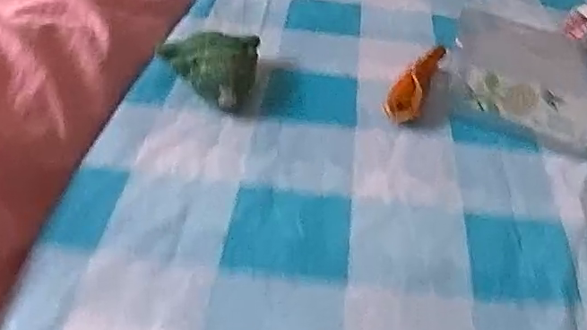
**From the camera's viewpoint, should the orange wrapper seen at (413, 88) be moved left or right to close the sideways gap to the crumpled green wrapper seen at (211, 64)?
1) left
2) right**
1) left

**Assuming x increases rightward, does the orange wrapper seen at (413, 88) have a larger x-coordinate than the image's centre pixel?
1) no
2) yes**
2) yes

